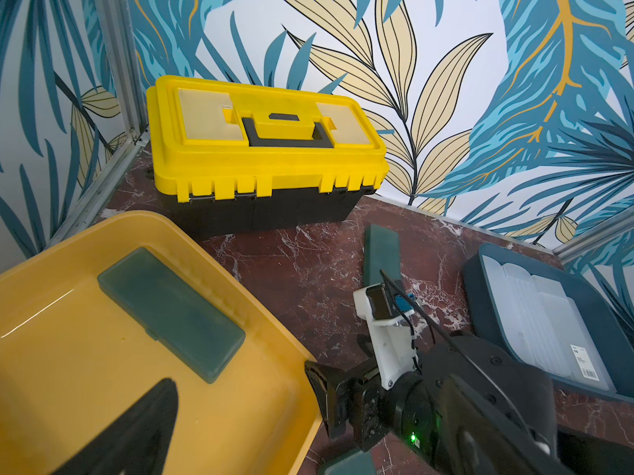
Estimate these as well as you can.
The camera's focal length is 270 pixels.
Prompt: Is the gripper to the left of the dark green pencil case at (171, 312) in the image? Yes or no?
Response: No

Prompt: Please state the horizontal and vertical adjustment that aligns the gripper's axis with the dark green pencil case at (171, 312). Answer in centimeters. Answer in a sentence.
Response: The sideways and vertical offset from the gripper's axis to the dark green pencil case at (171, 312) is 17.8 centimeters to the left and 15.2 centimeters down.

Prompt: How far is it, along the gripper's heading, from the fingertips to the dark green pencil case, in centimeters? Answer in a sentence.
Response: The gripper's remaining advance to be level with the dark green pencil case is 20.4 centimeters.

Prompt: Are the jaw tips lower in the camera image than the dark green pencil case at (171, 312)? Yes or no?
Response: Yes.

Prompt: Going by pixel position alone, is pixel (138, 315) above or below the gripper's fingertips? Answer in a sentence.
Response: Pixel (138, 315) appears above the gripper's fingertips in the image.

